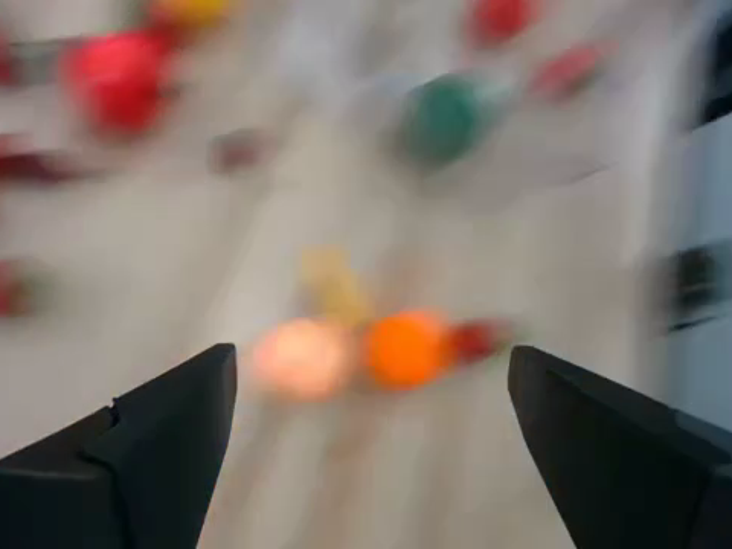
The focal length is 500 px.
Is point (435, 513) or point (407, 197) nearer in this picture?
point (435, 513)

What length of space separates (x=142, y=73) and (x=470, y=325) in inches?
10.93

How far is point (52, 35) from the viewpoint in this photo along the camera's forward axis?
30.5 cm

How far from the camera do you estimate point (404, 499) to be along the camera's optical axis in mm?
335

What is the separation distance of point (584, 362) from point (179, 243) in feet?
1.080

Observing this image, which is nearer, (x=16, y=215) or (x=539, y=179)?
(x=16, y=215)

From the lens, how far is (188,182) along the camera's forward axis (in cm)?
32.0

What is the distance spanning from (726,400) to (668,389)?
6.8 centimetres

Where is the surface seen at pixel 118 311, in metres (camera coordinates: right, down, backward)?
(-0.151, 0.023, -0.289)

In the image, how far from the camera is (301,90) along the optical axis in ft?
1.197

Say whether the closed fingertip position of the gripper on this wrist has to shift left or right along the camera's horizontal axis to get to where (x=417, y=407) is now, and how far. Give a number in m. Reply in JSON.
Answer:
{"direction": "right", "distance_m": 0.033}

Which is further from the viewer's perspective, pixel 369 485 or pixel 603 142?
pixel 603 142

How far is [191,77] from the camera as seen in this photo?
33.4cm

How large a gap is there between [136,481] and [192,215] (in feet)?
0.912

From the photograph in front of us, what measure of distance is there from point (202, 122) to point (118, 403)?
29.7 centimetres

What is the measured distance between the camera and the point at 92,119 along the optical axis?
302mm

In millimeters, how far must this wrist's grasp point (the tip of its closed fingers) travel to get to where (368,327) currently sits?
237

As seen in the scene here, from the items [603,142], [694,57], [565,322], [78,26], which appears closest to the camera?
[78,26]

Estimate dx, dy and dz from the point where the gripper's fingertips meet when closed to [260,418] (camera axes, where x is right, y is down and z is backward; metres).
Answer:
(-0.070, 0.072, -0.200)

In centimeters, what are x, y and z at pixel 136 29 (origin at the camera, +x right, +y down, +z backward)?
(-15.7, -16.8, -32.7)

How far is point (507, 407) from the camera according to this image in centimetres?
37.9

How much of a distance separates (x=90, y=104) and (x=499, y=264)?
1.022 ft

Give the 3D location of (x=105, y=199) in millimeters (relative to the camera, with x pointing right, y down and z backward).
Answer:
(-163, -47, -298)

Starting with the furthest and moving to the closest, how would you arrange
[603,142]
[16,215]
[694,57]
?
1. [694,57]
2. [603,142]
3. [16,215]

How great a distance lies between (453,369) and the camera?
0.368 m

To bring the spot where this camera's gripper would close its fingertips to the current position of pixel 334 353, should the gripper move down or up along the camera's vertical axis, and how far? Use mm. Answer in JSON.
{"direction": "down", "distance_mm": 27}

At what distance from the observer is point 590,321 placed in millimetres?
425
